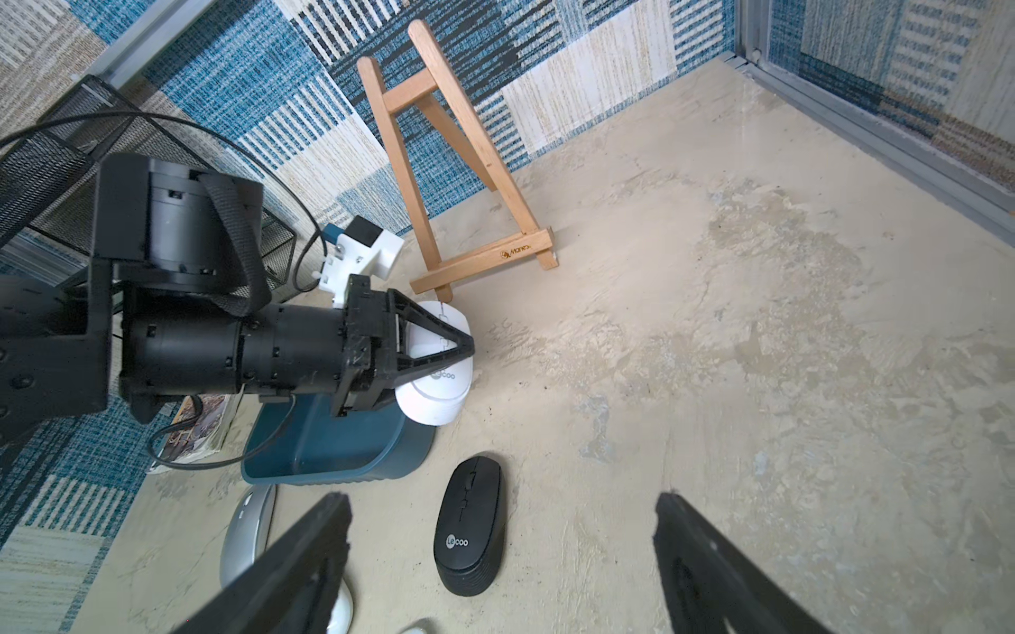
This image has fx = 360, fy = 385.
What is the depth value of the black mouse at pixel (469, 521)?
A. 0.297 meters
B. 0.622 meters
A.
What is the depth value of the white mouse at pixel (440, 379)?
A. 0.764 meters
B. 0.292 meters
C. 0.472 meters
B.
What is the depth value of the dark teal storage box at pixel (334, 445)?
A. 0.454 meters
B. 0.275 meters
A.
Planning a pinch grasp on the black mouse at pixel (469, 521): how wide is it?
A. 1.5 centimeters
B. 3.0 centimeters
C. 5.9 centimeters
C.
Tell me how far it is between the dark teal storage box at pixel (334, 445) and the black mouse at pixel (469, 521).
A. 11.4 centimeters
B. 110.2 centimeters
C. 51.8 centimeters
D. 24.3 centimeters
D.
